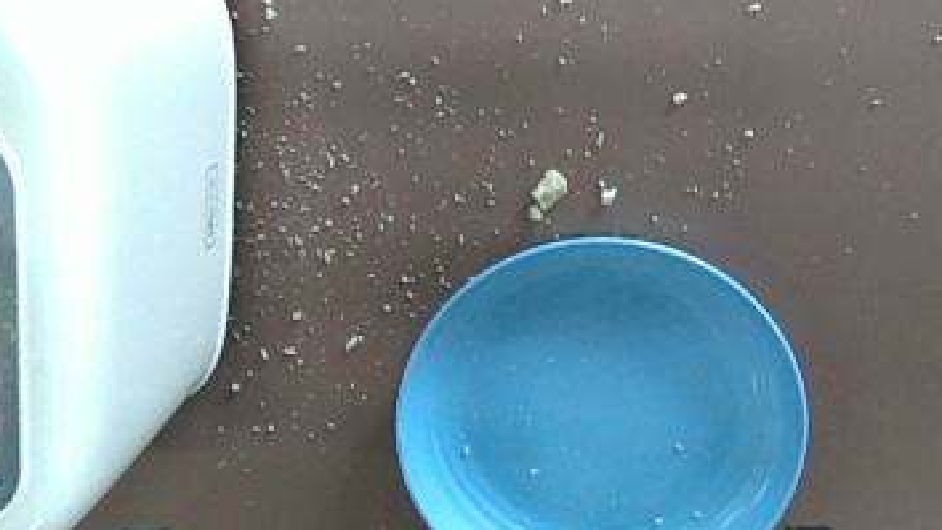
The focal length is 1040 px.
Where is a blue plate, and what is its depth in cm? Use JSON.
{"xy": [605, 414], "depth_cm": 51.4}
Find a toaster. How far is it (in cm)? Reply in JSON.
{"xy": [25, 70], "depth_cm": 32.1}
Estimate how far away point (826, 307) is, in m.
0.51
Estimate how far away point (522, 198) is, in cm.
49.5
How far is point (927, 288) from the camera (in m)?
0.50
